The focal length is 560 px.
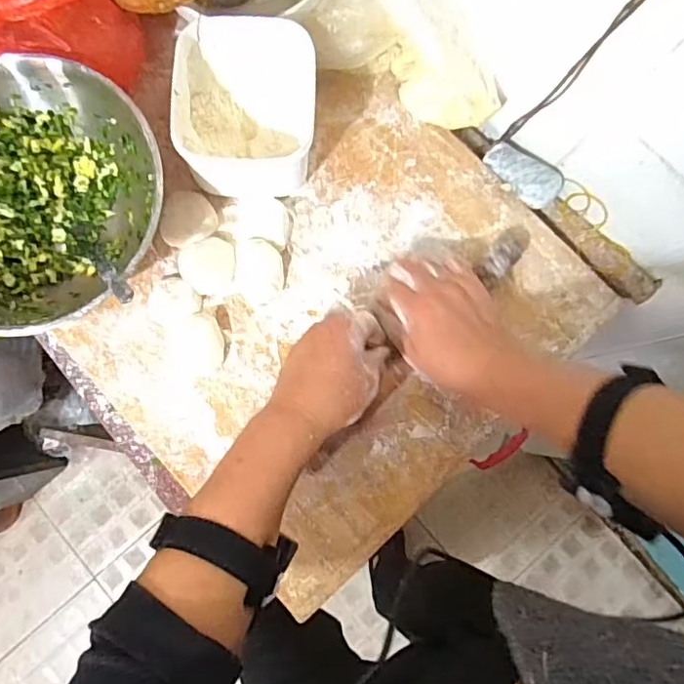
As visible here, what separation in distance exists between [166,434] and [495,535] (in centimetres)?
101.5

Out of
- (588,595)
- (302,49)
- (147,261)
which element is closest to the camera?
(302,49)

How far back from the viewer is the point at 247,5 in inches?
20.77

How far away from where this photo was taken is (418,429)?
49.7 centimetres

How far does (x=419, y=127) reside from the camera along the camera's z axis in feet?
1.75

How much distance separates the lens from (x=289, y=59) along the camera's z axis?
17.93 inches

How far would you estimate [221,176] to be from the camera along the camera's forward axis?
1.559 feet

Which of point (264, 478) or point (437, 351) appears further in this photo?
point (437, 351)

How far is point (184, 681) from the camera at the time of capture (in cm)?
28.5

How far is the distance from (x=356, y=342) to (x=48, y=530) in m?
1.07

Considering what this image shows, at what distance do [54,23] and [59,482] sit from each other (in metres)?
1.00

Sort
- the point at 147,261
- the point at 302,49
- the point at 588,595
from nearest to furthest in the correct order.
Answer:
1. the point at 302,49
2. the point at 147,261
3. the point at 588,595

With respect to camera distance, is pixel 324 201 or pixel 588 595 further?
pixel 588 595

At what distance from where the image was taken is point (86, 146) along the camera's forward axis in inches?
19.24

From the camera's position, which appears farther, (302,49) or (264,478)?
(302,49)

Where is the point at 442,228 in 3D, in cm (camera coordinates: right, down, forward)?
(9.2, -10.5, 52.3)

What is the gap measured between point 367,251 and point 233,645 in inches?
13.14

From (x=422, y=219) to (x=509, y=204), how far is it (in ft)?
0.27

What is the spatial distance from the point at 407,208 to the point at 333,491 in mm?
264

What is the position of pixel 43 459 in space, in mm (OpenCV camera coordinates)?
(-590, 232, 1075)

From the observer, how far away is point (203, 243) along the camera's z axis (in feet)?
1.59

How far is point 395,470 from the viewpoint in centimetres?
49.2

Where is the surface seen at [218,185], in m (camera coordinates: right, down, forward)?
(-0.109, -0.137, 0.481)
